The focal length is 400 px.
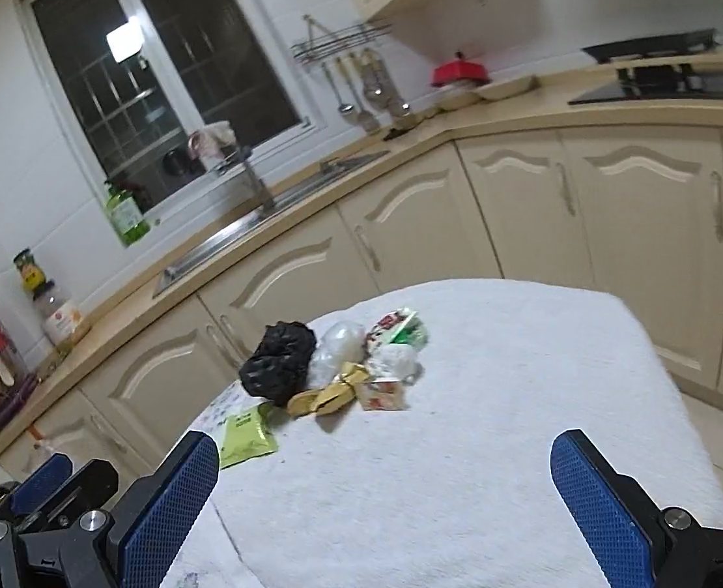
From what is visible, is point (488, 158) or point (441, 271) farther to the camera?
point (441, 271)

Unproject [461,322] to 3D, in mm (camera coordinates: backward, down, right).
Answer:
(-418, 30, 106)

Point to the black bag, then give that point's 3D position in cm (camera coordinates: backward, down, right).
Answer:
(279, 362), at (-41.0, 7.0, -8.6)

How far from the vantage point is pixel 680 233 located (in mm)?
639

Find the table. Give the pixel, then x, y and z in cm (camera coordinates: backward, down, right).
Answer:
(488, 508), at (-22.5, 13.9, 8.2)

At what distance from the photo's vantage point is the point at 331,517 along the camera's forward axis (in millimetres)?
276

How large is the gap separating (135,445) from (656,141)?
4.727 ft

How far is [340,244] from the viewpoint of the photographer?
3.493 feet

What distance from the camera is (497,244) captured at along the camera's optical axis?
1.258 meters

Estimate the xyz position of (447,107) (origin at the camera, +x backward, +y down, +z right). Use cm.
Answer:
(-154.8, -79.2, 35.6)

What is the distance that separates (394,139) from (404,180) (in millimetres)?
390

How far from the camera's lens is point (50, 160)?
1140 mm

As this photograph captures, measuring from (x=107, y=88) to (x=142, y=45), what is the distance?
9.02 inches

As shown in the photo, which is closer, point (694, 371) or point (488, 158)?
point (694, 371)

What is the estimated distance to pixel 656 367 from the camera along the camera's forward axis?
0.232 metres

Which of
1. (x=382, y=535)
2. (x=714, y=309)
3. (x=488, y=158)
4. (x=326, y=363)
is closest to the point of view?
(x=382, y=535)

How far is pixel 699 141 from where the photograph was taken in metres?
0.493

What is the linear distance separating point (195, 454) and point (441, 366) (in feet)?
0.997

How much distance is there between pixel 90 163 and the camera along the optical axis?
1238mm
